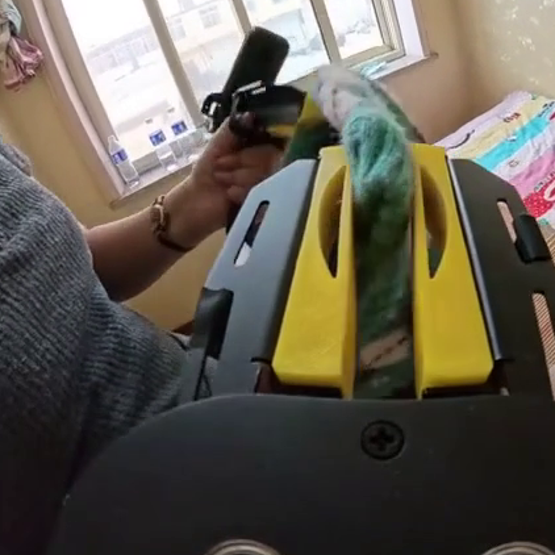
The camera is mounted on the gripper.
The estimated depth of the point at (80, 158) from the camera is one hundred fifty-six centimetres.
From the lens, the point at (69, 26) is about one hundred thirty-one centimetres away.
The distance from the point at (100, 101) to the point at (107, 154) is twenty-five centimetres.
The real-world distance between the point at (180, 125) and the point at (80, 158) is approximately fifty-three centimetres.
